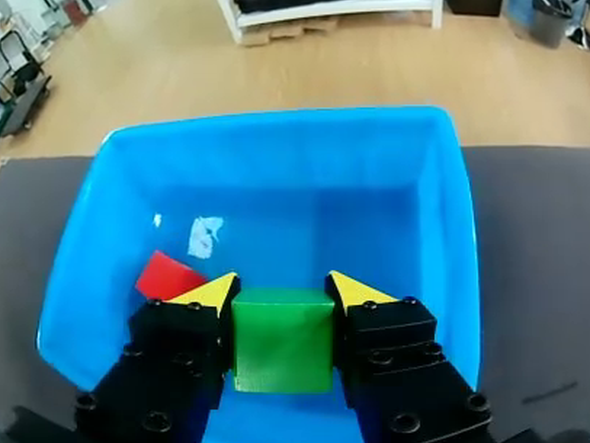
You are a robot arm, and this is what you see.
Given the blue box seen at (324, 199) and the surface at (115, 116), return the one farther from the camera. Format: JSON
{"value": "surface at (115, 116)"}
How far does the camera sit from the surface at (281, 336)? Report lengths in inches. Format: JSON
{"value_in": 3.7}
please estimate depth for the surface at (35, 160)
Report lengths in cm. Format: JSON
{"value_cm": 34.7}
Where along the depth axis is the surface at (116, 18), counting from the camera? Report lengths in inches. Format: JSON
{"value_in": 86.4}
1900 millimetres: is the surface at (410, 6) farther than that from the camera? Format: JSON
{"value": false}
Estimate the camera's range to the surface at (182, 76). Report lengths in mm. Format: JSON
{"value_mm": 1472}
